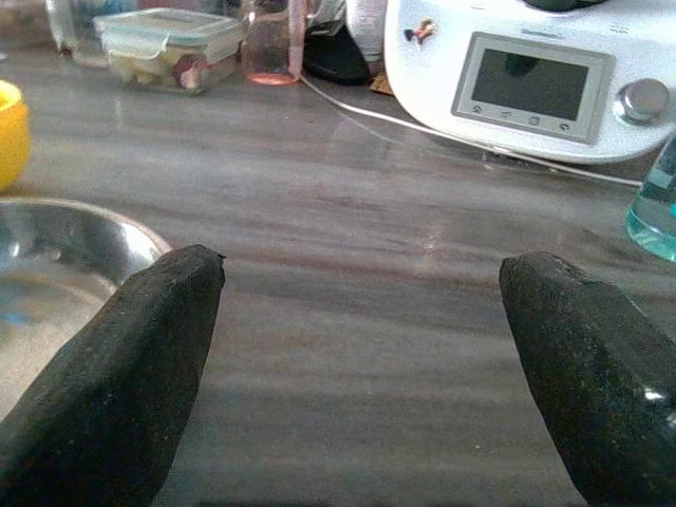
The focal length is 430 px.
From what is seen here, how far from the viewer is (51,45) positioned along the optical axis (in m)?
0.530

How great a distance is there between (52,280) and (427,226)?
207 millimetres

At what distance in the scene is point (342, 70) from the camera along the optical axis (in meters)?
0.548

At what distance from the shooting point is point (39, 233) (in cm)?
18.8

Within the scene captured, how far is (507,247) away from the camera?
27.1 cm

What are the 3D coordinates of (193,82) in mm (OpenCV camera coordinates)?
(-151, -168, 441)

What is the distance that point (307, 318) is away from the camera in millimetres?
197

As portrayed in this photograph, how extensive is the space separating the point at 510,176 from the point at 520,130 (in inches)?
1.71

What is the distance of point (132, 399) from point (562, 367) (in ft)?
0.229

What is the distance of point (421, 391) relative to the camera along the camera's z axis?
170 mm

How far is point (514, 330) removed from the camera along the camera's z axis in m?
0.094

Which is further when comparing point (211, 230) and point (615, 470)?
point (211, 230)

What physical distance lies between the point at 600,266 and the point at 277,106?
0.334 m

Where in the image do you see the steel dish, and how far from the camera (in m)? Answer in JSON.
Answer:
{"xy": [62, 248], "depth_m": 0.188}

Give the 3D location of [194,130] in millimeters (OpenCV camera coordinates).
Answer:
(-125, -99, 367)

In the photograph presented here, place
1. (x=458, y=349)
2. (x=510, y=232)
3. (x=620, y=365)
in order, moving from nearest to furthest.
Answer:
(x=620, y=365) → (x=458, y=349) → (x=510, y=232)

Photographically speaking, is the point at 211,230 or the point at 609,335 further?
the point at 211,230

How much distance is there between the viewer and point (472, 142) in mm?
394
